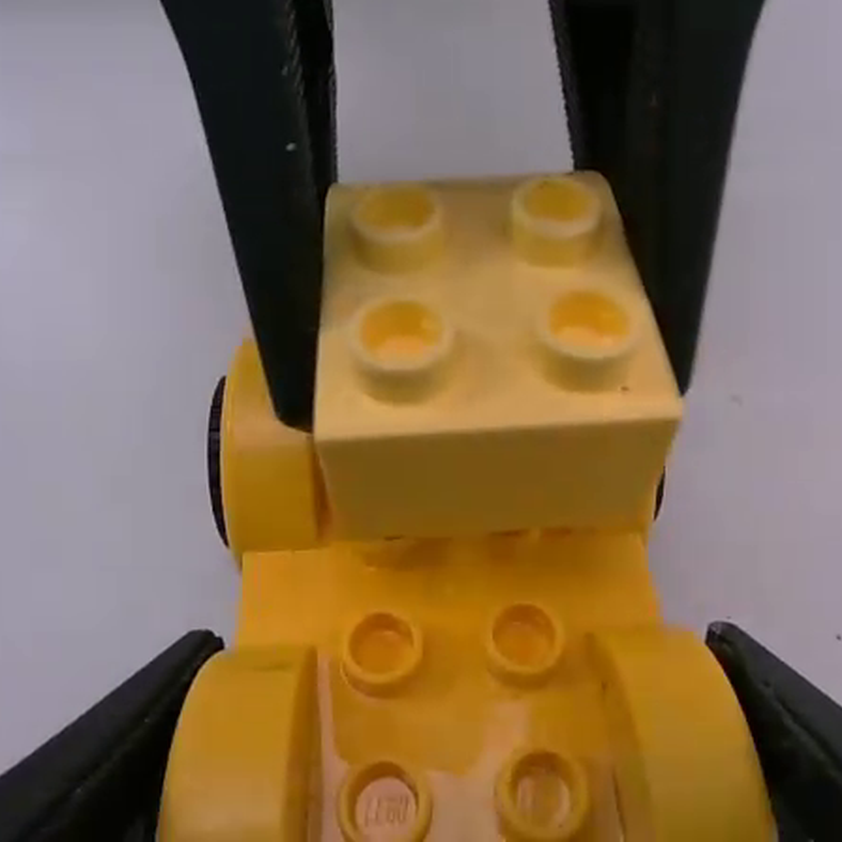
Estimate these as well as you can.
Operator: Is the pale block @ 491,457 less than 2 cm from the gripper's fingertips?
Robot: no
